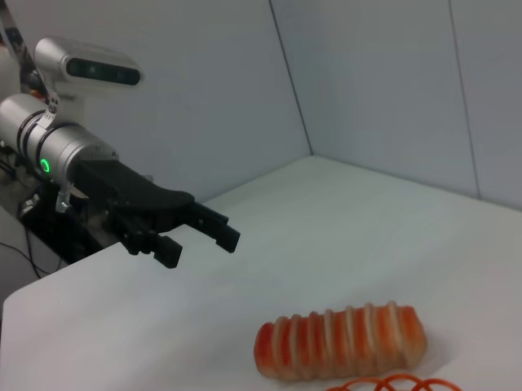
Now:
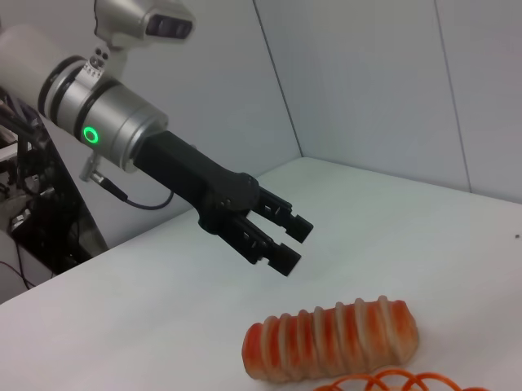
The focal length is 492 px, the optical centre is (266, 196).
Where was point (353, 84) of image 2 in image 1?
[366, 86]
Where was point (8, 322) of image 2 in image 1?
[22, 311]
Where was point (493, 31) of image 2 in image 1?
[509, 43]
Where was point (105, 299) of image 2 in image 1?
[118, 291]
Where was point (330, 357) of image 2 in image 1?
[340, 359]
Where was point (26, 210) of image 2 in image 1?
[35, 195]
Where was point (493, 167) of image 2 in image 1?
[502, 175]
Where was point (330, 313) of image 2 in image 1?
[340, 316]
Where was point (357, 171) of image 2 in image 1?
[367, 172]
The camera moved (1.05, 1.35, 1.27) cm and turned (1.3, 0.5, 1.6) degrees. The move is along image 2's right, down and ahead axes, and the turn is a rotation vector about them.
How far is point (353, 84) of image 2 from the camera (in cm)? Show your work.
In image 1: (366, 86)
Lens distortion: small
Corrected for the turn = (366, 86) rotated by (-1.3, -0.5, -1.6) degrees = (358, 95)
Parallax in y = 95 − 84 = 11 px
Pixels from centre = 95 − 196 = -101 px
Depth = (focal length × move down − pixels from centre × move ahead) ÷ parallax = (492 × 1.35 − (-101) × 1.27) ÷ 11 = (664.2 − (-128.27)) ÷ 11 = 792.47 ÷ 11 = 72.0 cm
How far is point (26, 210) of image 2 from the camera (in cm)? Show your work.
In image 1: (35, 195)
Lens distortion: small
Corrected for the turn = (35, 195) rotated by (-1.3, -0.5, -1.6) degrees = (30, 213)
Parallax in x = 30 − 26 = 4 px, too small to triangulate
Depth ≈ 177.5 cm
